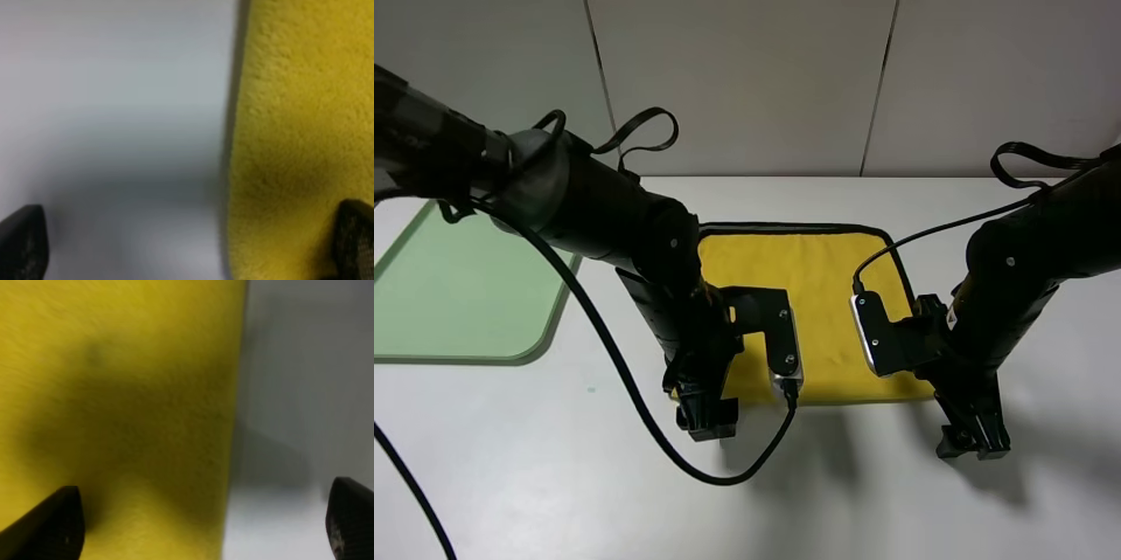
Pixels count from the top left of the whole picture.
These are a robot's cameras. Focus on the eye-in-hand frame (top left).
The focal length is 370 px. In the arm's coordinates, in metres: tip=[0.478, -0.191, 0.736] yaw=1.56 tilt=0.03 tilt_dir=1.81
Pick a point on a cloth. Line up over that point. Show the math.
Cloth: pixel (300, 138)
Where the gripper would land: (185, 221)
Offset right in the picture ≈ 0.032 m
Offset up in the picture ≈ 0.031 m
Picture right, in the arm's axes = (cos(yaw), sin(yaw)) = (cos(1.56), sin(1.56)) = (0.011, 1.000)
Picture up, in the arm's axes = (-sin(yaw), cos(yaw)) = (-1.000, 0.011)
Move = offset right × picture right + offset up × picture up = 0.032 × (0.011, 1.000) + 0.031 × (-1.000, 0.011) = (-0.031, 0.032) m
Target = tip + move = (0.478, -0.191) + (-0.031, 0.032) = (0.447, -0.159) m
Distance to move = √((-0.031)² + 0.032²) = 0.045 m
Already lined up (within 0.02 m)? 0.045 ≥ 0.02, so no
